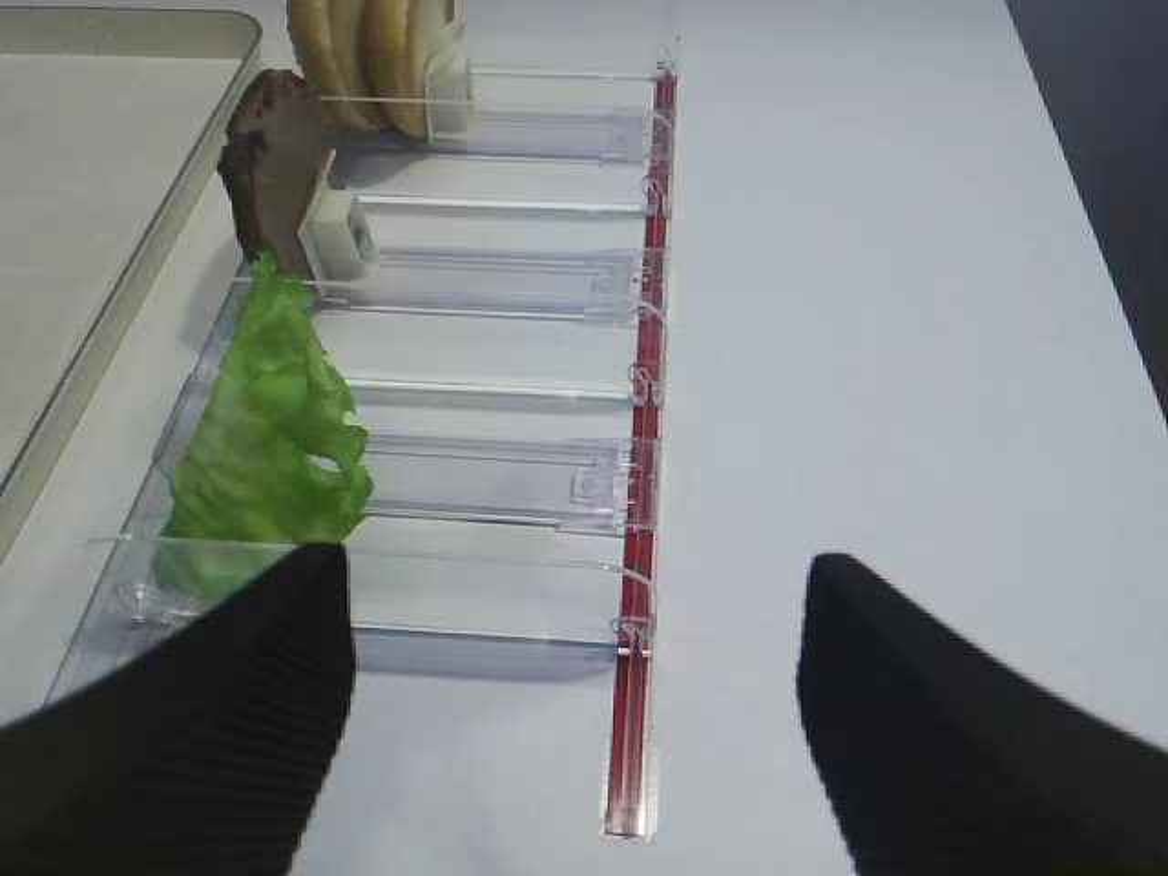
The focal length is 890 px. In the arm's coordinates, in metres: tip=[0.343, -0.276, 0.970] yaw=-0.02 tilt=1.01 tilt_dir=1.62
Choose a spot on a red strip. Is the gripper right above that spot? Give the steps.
Red strip: at (632, 603)
Going straight down, the gripper lands at: (647, 838)
Error right in the image: about -0.002 m
Error up in the image: about 0.070 m
Image right, in the arm's axes = (cos(yaw), sin(yaw)) = (cos(-0.02), sin(-0.02)) = (1.000, -0.020)
Image up, in the arm's axes = (-sin(yaw), cos(yaw)) = (0.020, 1.000)
Move = error right * image right + error up * image up = -0.002 * (1.000, -0.020) + 0.070 * (0.020, 1.000) = (-0.001, 0.070) m
Target = tip + move = (0.343, -0.276) + (-0.001, 0.070) = (0.342, -0.206) m
Length of the move = sqrt((-0.001)^2 + 0.070^2) = 0.070 m
Lined up (within 0.02 m)? 0.070 >= 0.02, so no
